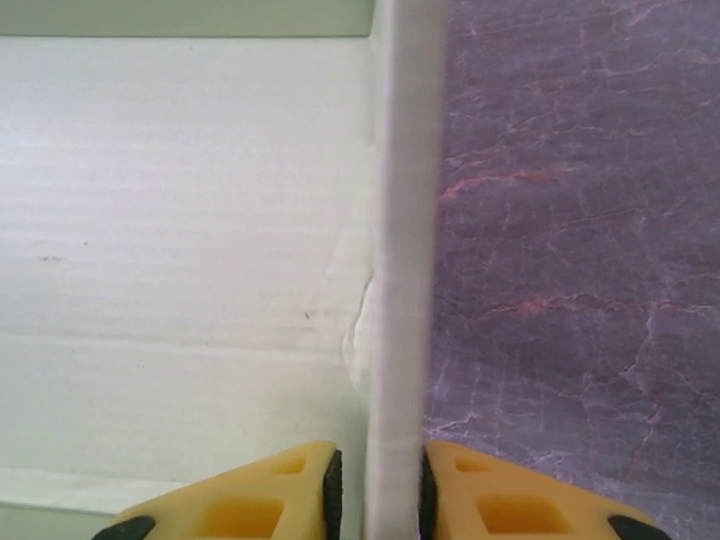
camera-to-surface at (478, 306) distance - 298 mm
the surface at (590, 241) compared to the surface at (515, 42), nearer - the surface at (590, 241)
depth of the surface at (402, 211) - 71 mm
the surface at (138, 287) camera depth - 163 mm
true distance the surface at (515, 42) to the surface at (590, 241) - 220 mm
camera range to the surface at (460, 410) - 268 mm
